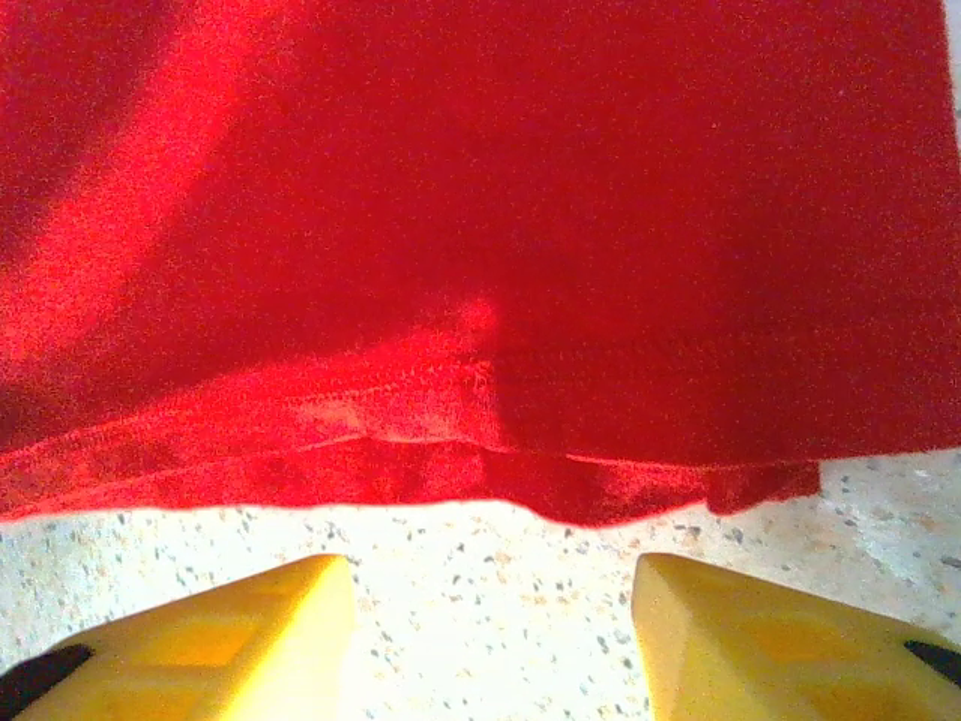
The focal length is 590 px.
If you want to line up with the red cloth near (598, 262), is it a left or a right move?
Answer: right
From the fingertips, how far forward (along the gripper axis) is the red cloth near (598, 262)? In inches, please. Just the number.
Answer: 1.8
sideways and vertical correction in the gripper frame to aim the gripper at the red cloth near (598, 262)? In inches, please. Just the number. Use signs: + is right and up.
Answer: [0.8, 1.5]
